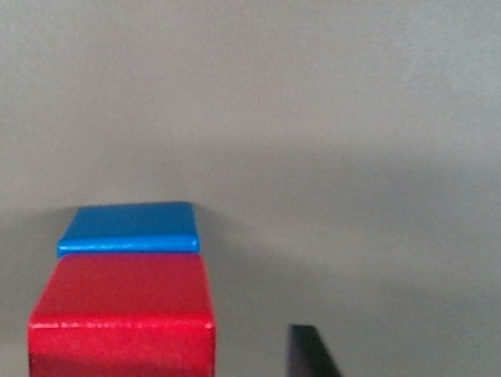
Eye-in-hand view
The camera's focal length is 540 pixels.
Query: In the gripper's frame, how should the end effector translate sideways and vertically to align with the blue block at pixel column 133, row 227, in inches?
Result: Move the gripper 0.2 in left and 1.0 in up.
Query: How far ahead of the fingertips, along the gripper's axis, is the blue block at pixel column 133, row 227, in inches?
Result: 1.4 in forward.
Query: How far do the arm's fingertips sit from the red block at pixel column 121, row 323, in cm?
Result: 3.5 cm, roughly.
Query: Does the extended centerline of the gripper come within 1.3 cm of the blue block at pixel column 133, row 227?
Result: No
